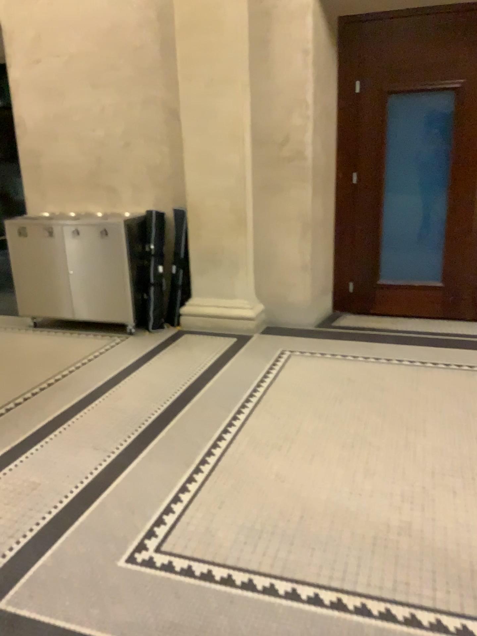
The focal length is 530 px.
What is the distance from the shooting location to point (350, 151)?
4.72 meters

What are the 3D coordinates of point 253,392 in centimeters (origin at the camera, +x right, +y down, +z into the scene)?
(10, 53, 348)

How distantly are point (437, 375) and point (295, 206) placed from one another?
181cm

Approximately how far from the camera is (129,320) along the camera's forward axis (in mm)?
4773

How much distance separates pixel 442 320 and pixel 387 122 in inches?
70.9

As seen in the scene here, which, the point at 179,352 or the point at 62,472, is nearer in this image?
the point at 62,472

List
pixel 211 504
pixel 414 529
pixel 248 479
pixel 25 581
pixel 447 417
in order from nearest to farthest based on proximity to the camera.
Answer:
pixel 25 581
pixel 414 529
pixel 211 504
pixel 248 479
pixel 447 417

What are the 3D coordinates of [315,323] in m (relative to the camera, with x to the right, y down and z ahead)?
(0.70, 0.11, 4.80)

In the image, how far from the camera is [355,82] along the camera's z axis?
4582 millimetres

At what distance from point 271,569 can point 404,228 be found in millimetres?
3523

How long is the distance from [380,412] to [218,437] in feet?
3.18

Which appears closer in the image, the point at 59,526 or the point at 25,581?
the point at 25,581

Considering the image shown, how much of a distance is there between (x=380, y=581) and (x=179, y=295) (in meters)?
3.38

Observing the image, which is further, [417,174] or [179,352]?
[417,174]

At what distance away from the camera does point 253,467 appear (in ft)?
8.59

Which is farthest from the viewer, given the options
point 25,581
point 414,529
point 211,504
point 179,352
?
point 179,352

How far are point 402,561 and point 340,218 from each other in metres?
3.45

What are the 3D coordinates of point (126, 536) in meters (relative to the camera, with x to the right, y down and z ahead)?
(-0.45, 0.91, 2.15)

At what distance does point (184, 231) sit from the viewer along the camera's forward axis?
478 centimetres

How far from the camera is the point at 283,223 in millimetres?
4562

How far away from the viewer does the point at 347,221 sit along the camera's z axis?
16.0ft

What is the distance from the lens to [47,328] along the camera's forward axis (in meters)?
4.94

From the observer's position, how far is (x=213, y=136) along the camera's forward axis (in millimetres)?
4355
